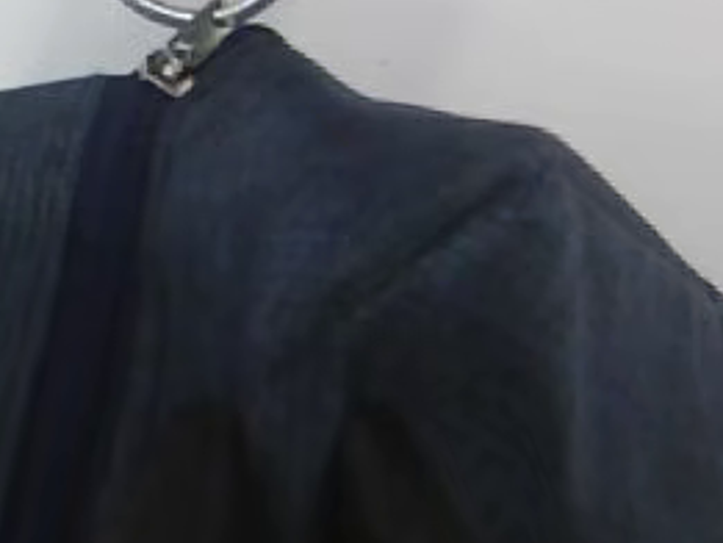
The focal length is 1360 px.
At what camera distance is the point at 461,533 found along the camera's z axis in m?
0.097

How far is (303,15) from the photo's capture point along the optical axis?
373mm

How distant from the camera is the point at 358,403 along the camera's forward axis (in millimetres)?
117

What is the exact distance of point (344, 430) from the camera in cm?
11.4

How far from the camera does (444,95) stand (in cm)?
35.2

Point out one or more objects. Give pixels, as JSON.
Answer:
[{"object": "small slider", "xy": [184, 56]}, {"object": "zipper", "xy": [81, 278]}]

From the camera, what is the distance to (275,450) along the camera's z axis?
114 millimetres

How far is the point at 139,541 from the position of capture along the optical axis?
95 mm

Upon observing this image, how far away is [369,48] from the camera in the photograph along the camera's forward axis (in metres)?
0.364
